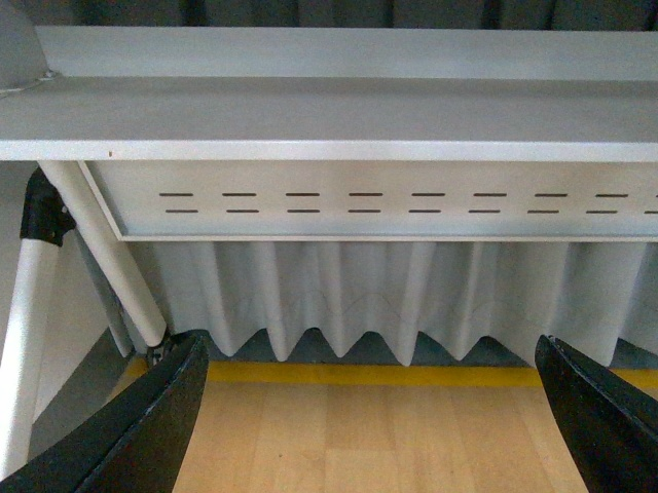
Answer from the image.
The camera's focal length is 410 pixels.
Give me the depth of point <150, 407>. 0.074 m
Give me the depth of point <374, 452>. 0.685 m
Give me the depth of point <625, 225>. 0.585 m
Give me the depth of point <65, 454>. 0.063 m
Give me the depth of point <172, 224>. 0.557 m
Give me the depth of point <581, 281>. 0.686 m
